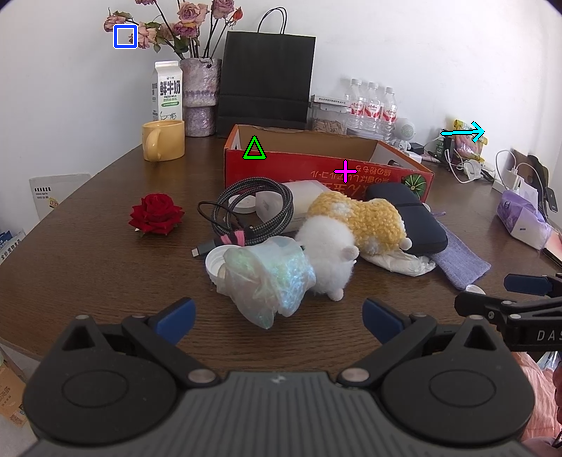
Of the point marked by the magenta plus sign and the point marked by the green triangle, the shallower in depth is the point marked by the magenta plus sign.
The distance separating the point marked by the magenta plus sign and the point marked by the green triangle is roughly 262 mm.
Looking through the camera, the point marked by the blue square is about 584 mm away.
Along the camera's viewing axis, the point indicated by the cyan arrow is 824 mm out.
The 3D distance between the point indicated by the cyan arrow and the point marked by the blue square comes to 1446 mm.
